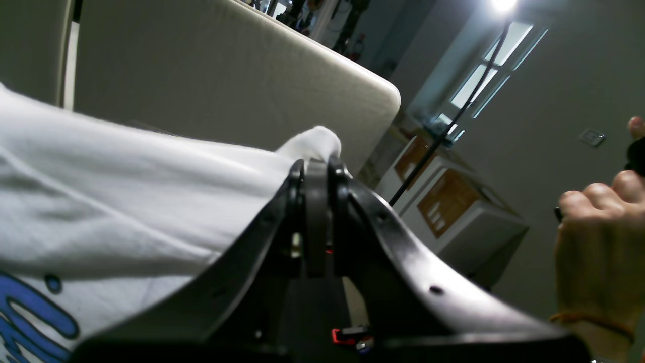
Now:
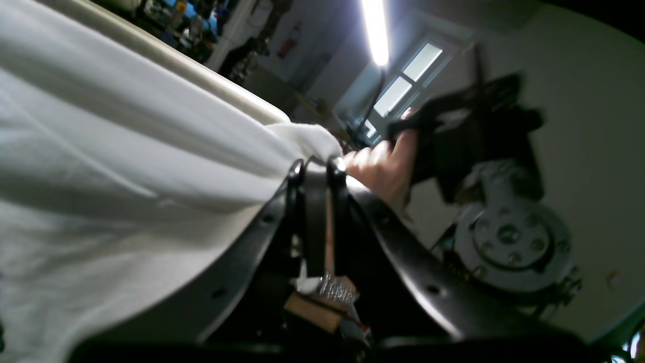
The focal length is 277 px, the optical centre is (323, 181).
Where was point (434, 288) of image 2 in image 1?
on the gripper
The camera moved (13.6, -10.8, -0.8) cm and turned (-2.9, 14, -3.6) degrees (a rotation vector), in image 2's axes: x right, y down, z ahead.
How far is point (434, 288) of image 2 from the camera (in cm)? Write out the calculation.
Same point in image 1: it moves with the camera, so can't triangulate
Estimated depth ≈ 5.8 cm
